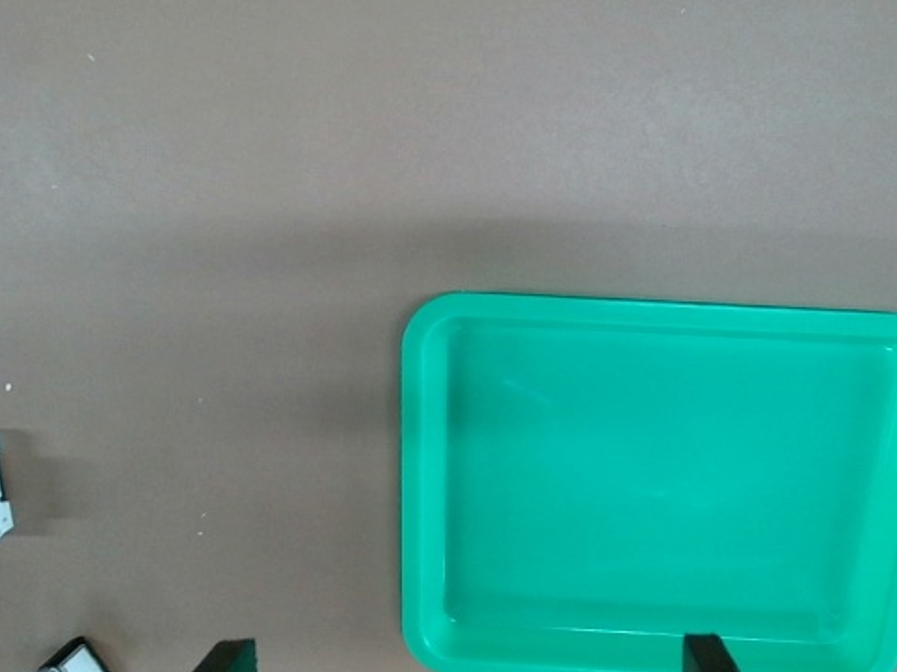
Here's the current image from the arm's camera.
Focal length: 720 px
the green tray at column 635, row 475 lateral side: right
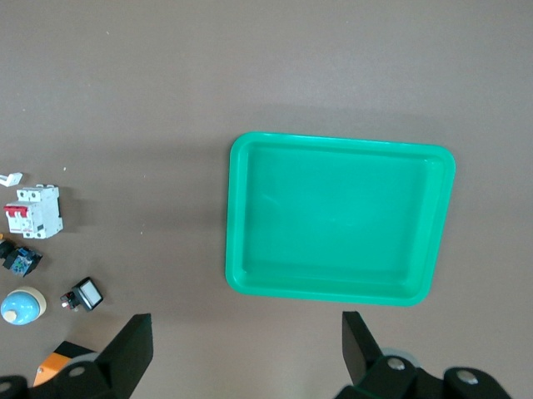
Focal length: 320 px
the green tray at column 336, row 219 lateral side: right
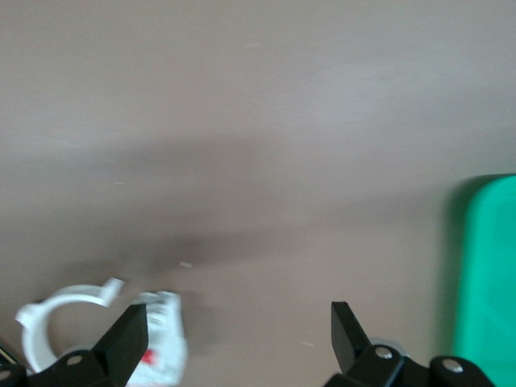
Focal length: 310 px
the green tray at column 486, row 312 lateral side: right
